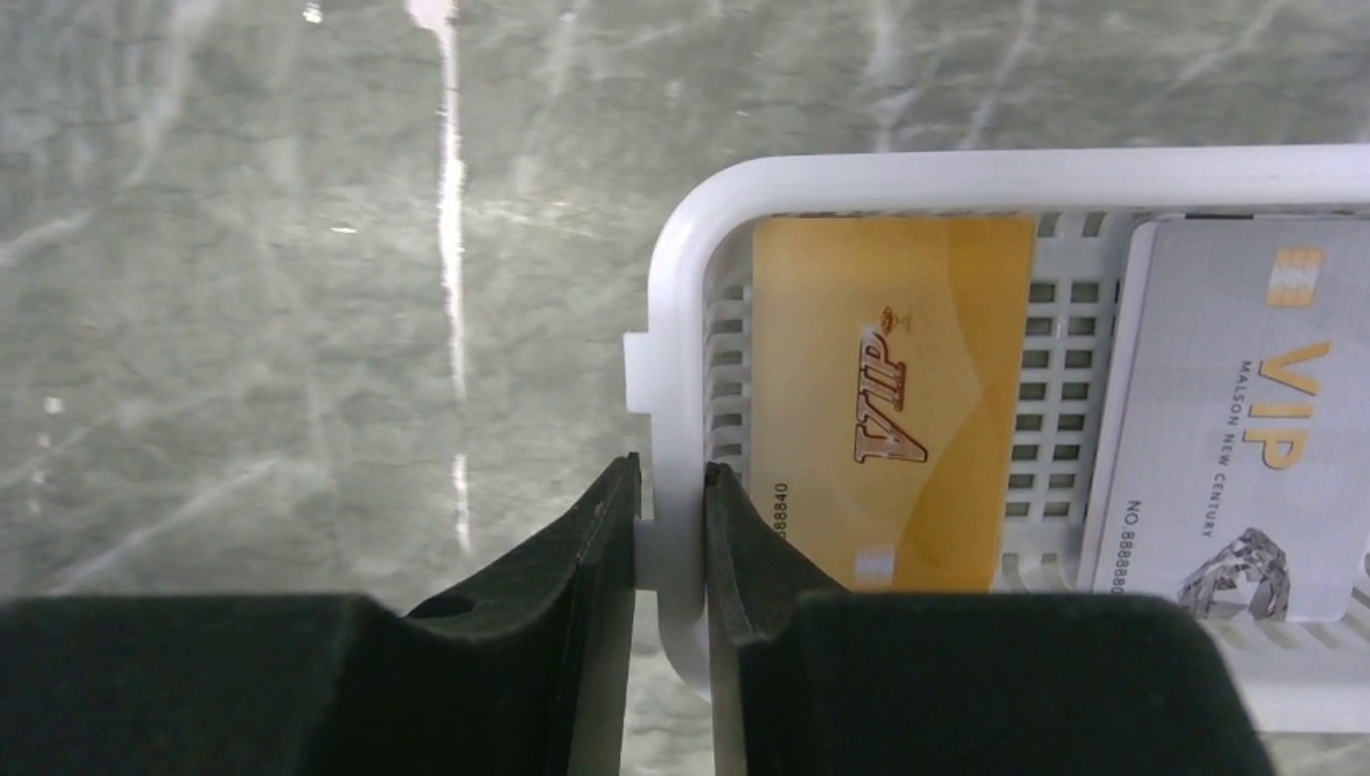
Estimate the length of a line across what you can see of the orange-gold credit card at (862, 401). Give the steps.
Real size ≈ 5.1 cm
Edges: (752, 399), (1015, 404)
Size in pixels = √((1015 − 752)² + (404 − 399)²) = 263 px
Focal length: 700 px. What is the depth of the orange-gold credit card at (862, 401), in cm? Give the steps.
Depth = focal length × real size ÷ size in pixels = 700 × 5.1 ÷ 263 = 13.6 cm
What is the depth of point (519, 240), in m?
0.157
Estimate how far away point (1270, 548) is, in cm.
15.5
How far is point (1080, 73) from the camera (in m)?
0.145
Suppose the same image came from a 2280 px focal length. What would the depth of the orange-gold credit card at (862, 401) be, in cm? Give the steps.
Depth = focal length × real size ÷ size in pixels = 2280 × 5.1 ÷ 263 = 44.2 cm
